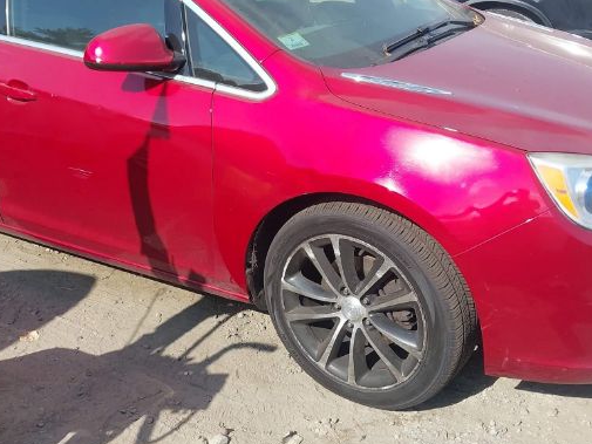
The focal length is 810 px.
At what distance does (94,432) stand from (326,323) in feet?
3.02

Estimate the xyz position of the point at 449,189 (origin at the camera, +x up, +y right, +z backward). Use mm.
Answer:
(103, 473, -2542)

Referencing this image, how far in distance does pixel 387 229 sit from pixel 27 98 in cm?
163

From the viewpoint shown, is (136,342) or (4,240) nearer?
(136,342)

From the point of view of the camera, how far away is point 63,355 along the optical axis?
3349 mm

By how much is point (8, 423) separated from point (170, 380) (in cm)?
61

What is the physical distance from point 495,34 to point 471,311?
1.46 meters

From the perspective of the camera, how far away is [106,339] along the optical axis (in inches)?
136

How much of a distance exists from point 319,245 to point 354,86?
57 centimetres

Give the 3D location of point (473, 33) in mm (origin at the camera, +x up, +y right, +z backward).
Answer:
(826, 773, -3560)

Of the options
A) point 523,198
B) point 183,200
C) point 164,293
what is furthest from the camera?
point 164,293

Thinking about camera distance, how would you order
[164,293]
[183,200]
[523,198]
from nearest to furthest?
1. [523,198]
2. [183,200]
3. [164,293]

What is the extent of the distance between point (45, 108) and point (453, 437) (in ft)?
6.59

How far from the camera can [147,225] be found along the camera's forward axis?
3256 mm

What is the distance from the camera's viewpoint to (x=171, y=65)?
2.96 metres

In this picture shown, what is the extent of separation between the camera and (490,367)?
2755mm

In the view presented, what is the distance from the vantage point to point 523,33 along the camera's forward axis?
3712 mm

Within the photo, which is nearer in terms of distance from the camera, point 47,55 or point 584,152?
point 584,152

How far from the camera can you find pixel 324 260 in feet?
9.50

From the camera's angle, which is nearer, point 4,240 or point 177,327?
point 177,327

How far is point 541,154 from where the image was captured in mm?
2522

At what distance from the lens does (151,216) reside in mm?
3216

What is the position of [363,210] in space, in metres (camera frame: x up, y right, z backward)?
(0.04, 0.23, -2.73)
